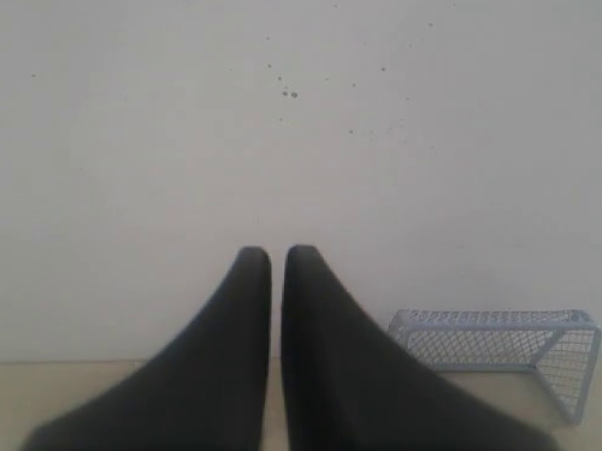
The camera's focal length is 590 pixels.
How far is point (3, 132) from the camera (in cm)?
58.7
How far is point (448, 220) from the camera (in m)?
0.661
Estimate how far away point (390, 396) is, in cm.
6.5
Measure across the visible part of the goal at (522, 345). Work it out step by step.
True size ~ 18.2 cm
Edge pixels: (432, 310), (593, 373)
Size in the image = sqrt((593 - 432)**2 + (373 - 310)**2) = 173 px
